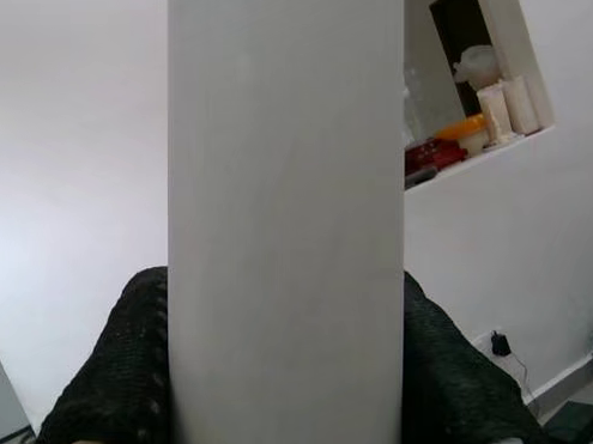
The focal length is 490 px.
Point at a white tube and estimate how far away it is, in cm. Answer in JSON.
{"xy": [286, 273], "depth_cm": 5.7}
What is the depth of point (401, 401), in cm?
6.4
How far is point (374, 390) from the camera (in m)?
0.060
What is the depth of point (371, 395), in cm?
6.0
